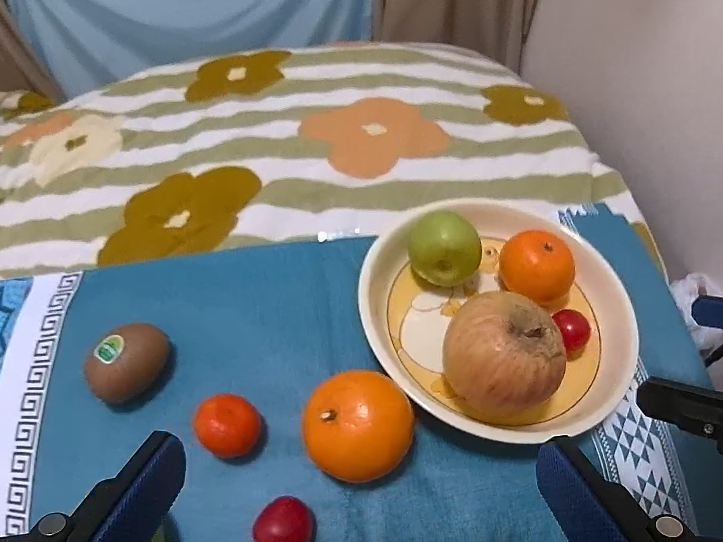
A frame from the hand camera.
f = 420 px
I want the one farther from the camera, the cream plate seen at (405,313) or the flowered striped blanket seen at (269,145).
A: the flowered striped blanket
B: the cream plate

A: the flowered striped blanket

To pick up the small green round fruit seen at (446,243), how wide is it across?
A: 8 cm
B: 5 cm

B: 5 cm

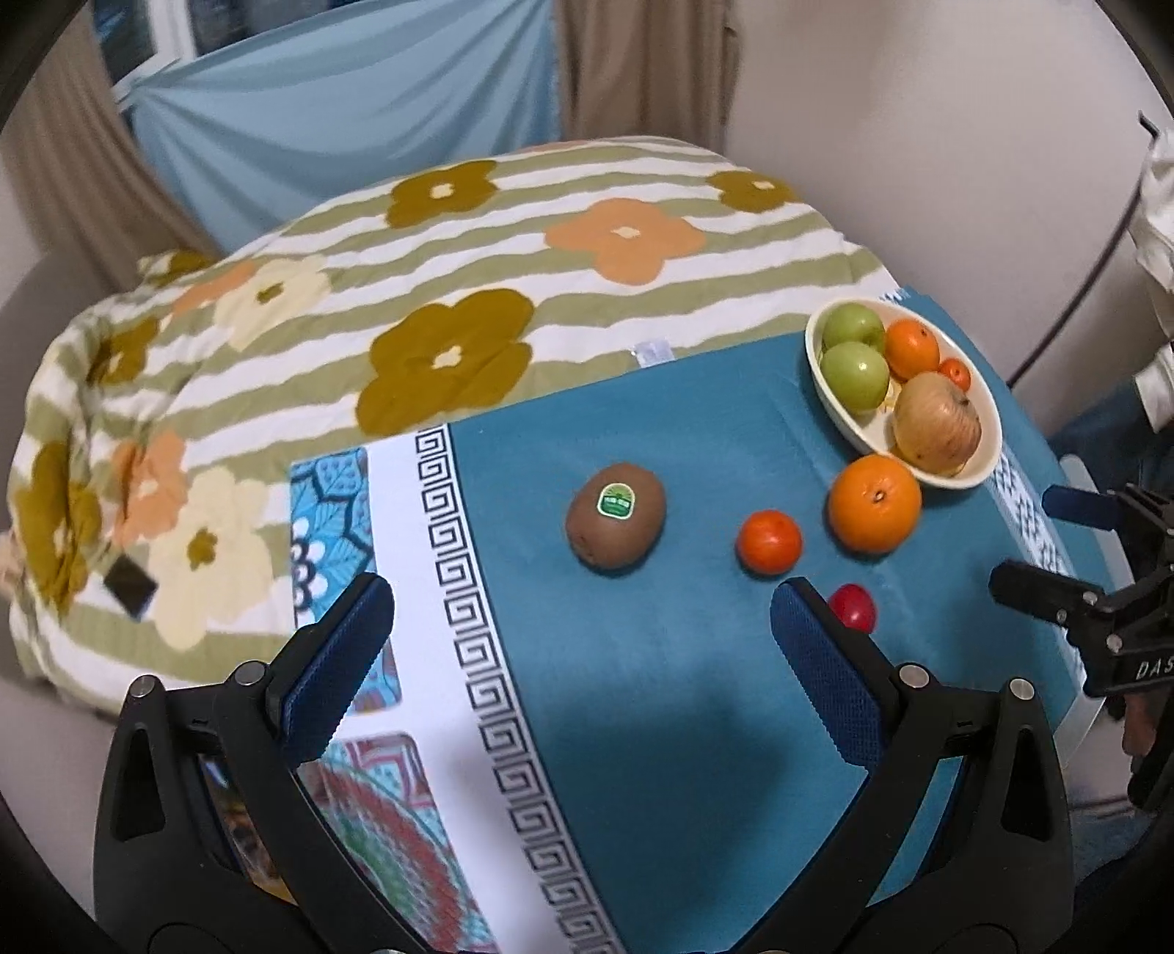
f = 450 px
I want the one farther from the camera, the tangerine seen at (874,498) or the blue cloth seen at (258,130).
A: the tangerine
B: the blue cloth

B: the blue cloth

To pick up the kiwi, how wide is it across?
A: 10 cm
B: 6 cm

B: 6 cm

